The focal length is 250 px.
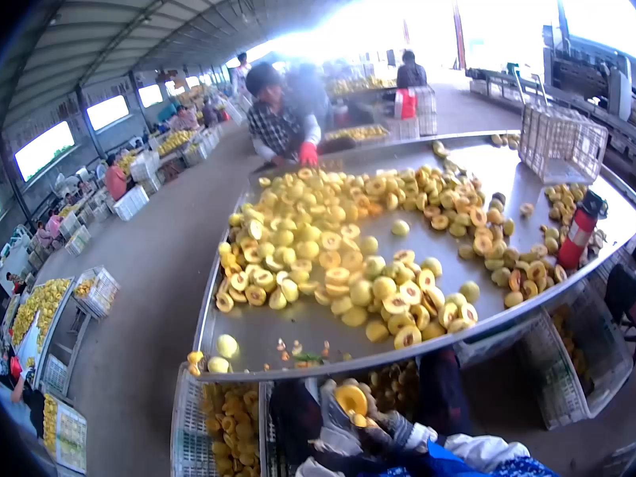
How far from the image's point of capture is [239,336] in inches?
25.80

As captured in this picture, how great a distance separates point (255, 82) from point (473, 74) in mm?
5626

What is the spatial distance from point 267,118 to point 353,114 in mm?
2112

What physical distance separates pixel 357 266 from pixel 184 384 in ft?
2.451

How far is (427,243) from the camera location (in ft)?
2.439

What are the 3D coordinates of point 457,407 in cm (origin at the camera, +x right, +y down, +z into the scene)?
(29.3, 37.2, 37.1)

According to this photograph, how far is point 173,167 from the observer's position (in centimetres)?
337.3

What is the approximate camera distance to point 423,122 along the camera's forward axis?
2237 millimetres

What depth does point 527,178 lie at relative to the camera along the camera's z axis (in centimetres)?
96.9

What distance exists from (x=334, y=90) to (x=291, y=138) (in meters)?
2.010

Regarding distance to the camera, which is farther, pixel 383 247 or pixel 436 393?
pixel 383 247

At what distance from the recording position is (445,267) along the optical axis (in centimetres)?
65.9

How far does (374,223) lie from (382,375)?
520mm

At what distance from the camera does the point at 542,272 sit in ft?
1.469

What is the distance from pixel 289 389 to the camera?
482 millimetres

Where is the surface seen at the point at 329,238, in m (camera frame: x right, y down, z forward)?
(0.037, 0.000, 0.784)

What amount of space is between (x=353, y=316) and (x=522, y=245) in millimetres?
956

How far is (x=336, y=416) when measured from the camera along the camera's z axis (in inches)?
12.85

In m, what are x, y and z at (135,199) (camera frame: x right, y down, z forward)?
(-2.611, -0.532, 2.741)
